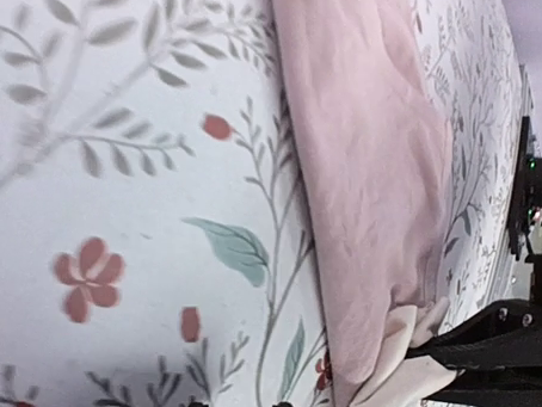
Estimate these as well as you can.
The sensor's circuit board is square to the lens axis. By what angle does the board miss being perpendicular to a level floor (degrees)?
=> about 43 degrees
